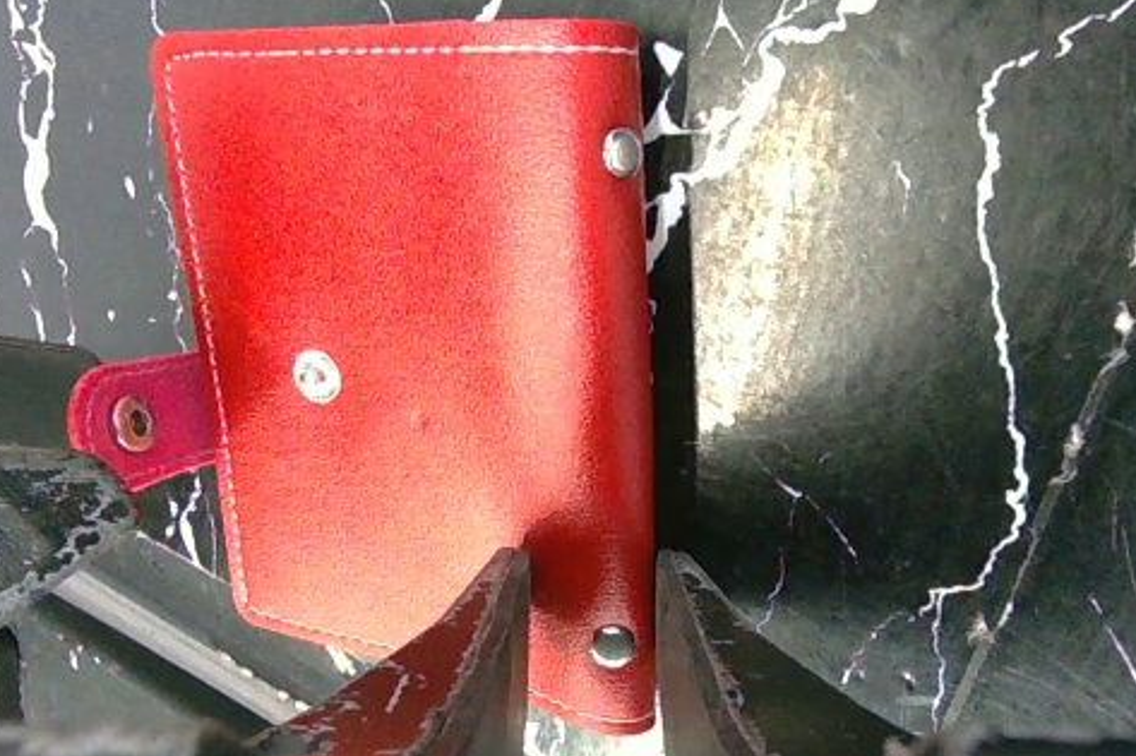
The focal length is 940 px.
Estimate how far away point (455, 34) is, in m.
0.12
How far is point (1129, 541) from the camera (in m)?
0.12
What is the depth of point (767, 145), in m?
0.13
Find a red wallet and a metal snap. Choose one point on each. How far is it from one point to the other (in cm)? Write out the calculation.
Red wallet: pixel (414, 387), depth ~ 14.6 cm
Metal snap: pixel (130, 411), depth ~ 15.2 cm
Gap in the image plane ~ 4.8 cm
Depth gap = 15.2 - 14.6 = 0.6 cm
Total distance = sqrt(gap in the image plane**2 + depth gap**2) = sqrt(4.8**2 + 0.6**2) = 4.8 cm
